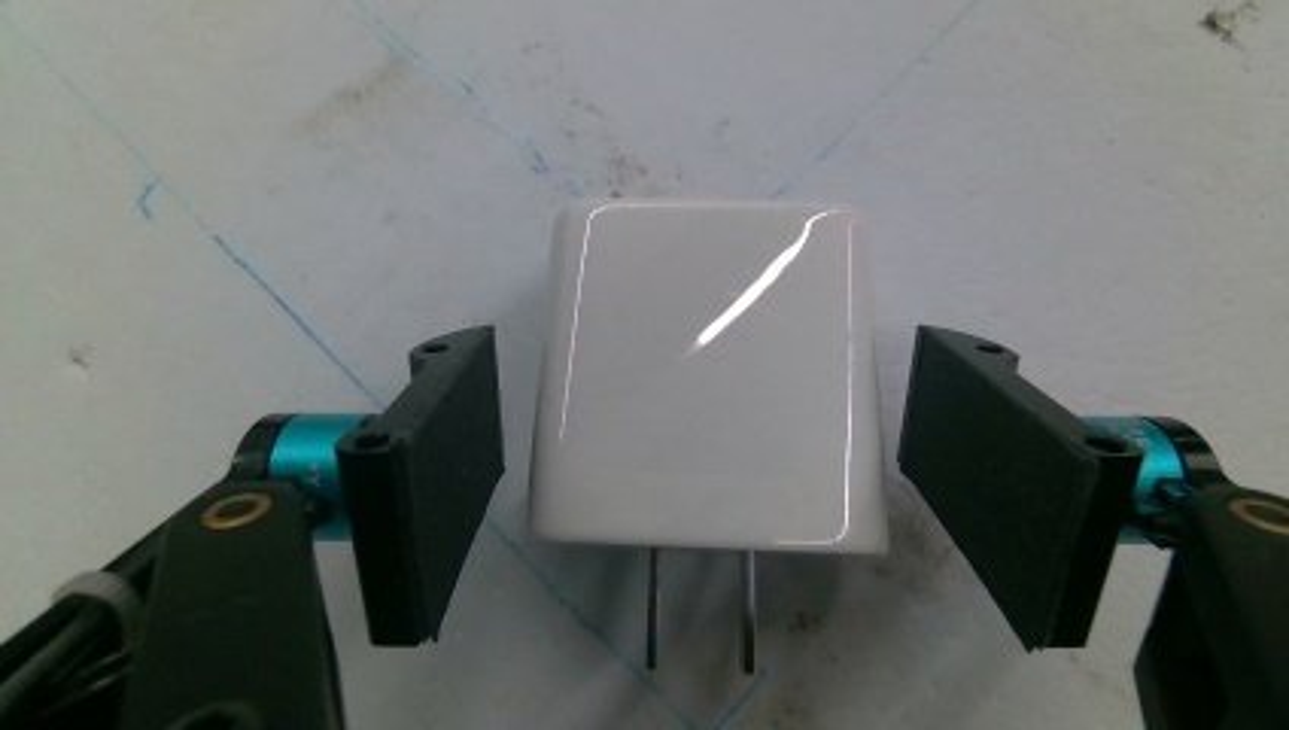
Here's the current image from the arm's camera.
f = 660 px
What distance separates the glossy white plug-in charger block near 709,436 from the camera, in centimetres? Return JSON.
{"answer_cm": 8.5}
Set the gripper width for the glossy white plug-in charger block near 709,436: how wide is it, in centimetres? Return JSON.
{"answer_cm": 4.4}
